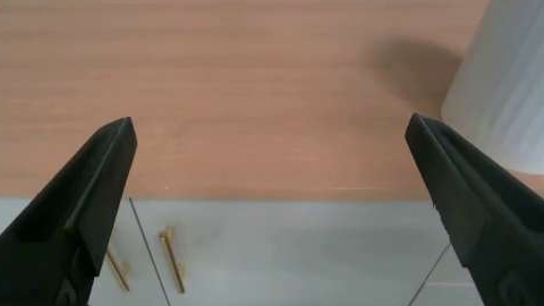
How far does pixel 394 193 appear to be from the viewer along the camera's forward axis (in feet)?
1.32

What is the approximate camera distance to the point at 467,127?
0.43 metres

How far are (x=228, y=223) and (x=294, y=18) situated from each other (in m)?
0.45

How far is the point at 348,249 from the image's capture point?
1.665ft

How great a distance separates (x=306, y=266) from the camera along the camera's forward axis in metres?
0.54

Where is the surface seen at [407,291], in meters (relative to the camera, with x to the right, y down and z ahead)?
(0.218, 0.225, 0.617)

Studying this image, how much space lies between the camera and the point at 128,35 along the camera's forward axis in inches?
24.97

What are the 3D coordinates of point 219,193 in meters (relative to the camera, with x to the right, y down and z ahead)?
(-0.056, 0.042, 0.387)

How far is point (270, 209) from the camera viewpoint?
1.410ft

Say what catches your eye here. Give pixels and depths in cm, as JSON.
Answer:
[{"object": "counter", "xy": [226, 70], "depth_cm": 56.0}]

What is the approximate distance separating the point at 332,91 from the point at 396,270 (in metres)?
0.28

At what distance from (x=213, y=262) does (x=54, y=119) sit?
0.945 ft

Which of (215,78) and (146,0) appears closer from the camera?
(215,78)

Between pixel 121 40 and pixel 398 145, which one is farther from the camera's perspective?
pixel 121 40

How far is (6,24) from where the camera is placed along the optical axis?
2.151ft

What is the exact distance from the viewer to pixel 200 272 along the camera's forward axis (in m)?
0.55

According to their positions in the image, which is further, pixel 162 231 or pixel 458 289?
pixel 458 289

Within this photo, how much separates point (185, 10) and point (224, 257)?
49.8cm
